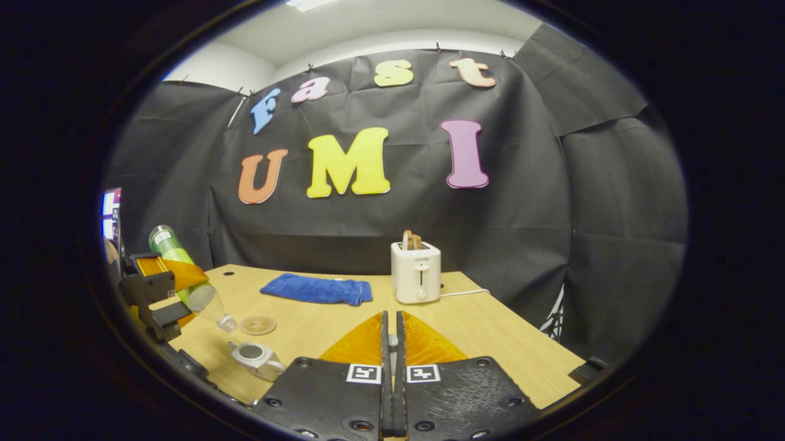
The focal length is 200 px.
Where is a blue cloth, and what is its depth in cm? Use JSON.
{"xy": [311, 290], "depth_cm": 60.8}
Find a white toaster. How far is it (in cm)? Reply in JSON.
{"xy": [415, 262], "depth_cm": 50.6}
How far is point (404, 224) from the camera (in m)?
0.75
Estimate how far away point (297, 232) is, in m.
0.82
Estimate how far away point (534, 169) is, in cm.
56.9
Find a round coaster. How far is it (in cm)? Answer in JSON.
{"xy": [257, 325], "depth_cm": 36.1}
